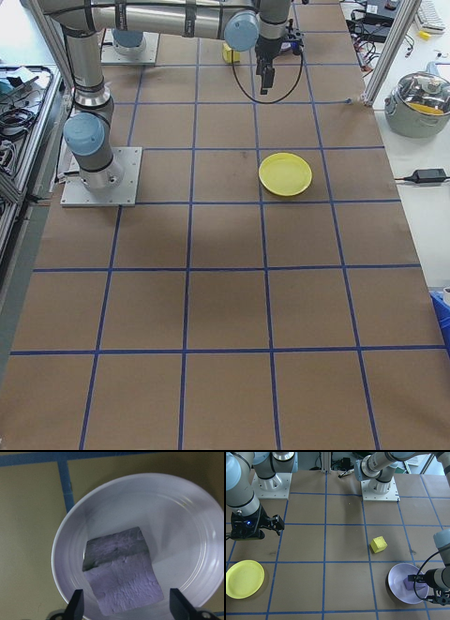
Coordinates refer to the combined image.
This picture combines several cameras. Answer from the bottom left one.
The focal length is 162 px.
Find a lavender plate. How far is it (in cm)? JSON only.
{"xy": [175, 522], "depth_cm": 18.6}
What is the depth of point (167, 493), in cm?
16.7
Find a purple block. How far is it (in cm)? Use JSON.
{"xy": [122, 574], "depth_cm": 13.9}
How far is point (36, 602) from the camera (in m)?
0.224
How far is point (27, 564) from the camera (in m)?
0.201
